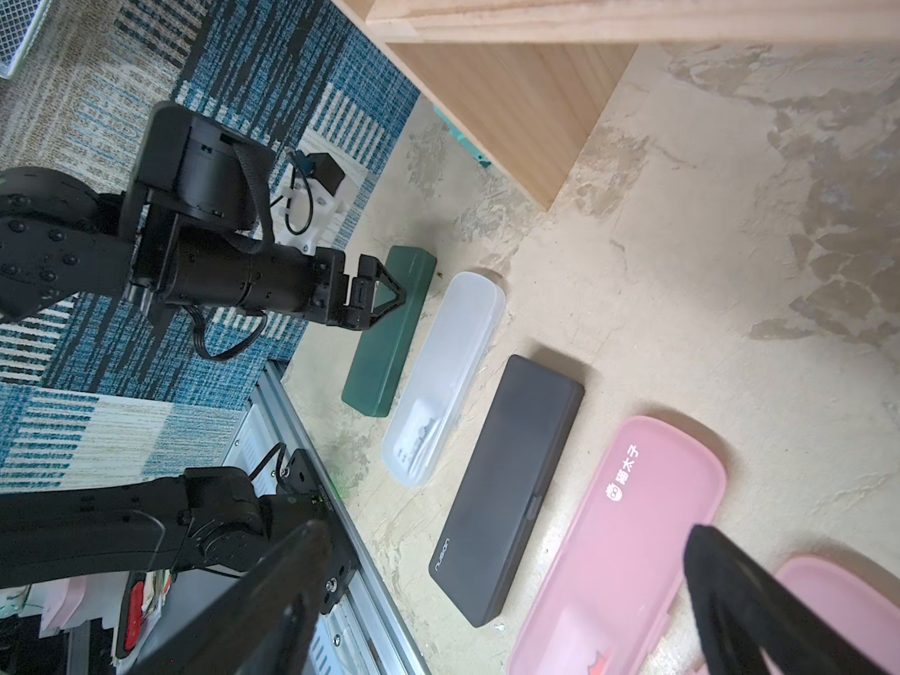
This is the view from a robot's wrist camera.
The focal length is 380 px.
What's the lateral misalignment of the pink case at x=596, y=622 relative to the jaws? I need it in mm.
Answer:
60 right
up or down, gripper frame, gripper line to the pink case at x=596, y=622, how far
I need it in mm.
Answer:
186 down
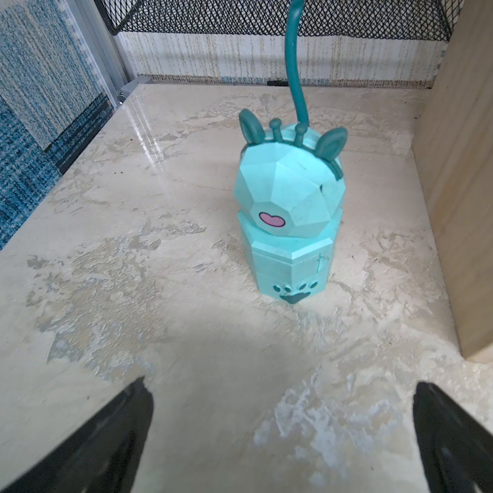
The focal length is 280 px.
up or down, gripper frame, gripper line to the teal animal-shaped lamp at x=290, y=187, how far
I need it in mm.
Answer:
51 up
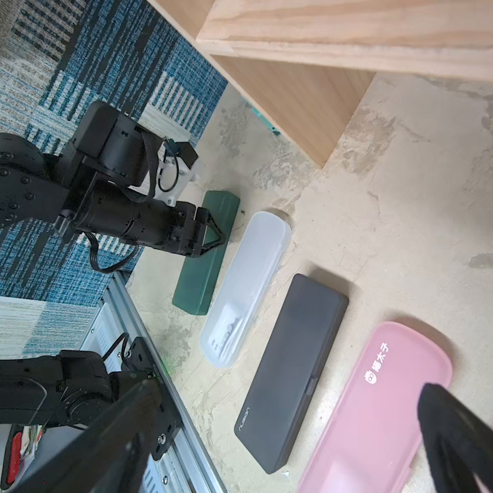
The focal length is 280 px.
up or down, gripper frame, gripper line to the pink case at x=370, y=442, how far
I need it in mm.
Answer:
178 down
